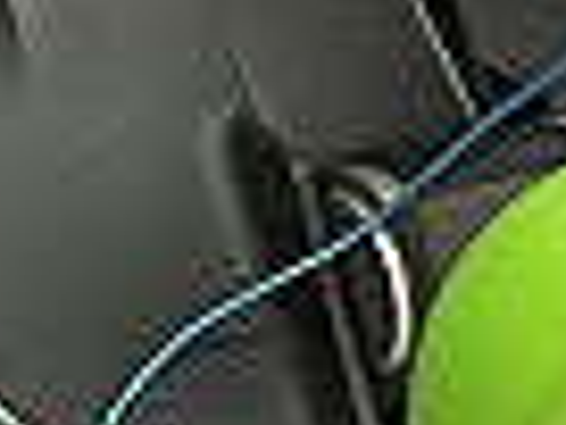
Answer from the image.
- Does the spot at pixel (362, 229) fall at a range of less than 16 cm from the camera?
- No.
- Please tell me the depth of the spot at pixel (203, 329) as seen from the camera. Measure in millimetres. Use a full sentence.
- In this image, the depth of the spot at pixel (203, 329) is roughly 427 mm.
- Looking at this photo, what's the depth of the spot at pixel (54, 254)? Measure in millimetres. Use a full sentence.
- The spot at pixel (54, 254) appears at a camera distance of 414 mm.
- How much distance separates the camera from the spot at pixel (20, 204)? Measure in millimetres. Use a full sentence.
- Seen from the camera, the spot at pixel (20, 204) lies at a depth of 415 mm.
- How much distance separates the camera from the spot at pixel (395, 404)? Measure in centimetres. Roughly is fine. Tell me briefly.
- The depth of the spot at pixel (395, 404) is 42 cm.
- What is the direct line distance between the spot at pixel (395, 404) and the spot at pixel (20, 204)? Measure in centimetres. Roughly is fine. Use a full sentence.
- The estimated distance from the spot at pixel (20, 204) to the spot at pixel (395, 404) is 23 cm.
